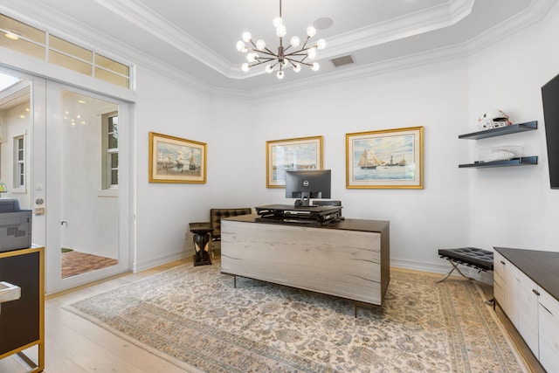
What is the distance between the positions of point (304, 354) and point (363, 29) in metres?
3.86

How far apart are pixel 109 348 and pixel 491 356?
9.44 ft

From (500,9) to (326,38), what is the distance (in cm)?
198

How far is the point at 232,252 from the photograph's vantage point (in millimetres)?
3121

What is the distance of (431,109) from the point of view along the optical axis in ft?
12.1

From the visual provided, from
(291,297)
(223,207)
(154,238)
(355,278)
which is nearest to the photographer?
(355,278)

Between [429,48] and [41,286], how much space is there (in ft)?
16.3

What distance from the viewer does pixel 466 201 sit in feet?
11.5

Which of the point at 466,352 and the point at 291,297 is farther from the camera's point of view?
the point at 291,297

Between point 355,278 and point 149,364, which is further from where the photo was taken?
point 355,278

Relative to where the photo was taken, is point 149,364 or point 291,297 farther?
point 291,297

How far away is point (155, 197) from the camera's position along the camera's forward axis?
3.95 meters

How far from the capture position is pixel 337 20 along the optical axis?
3275mm

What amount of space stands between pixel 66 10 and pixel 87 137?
4.64 feet

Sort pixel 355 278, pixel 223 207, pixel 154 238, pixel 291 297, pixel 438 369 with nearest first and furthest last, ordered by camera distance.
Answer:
1. pixel 438 369
2. pixel 355 278
3. pixel 291 297
4. pixel 154 238
5. pixel 223 207

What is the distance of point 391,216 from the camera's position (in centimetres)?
395

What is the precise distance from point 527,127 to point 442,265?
201 centimetres

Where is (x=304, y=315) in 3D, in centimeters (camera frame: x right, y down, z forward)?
(24, 126, 247)

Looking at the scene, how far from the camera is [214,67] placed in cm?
421

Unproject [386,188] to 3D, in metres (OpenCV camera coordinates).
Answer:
(1.67, 0.03, 3.96)

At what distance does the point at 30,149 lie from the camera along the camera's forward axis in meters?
2.77

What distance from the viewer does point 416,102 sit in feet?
12.5

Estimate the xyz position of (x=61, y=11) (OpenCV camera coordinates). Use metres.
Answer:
(-2.43, -1.95, 2.83)
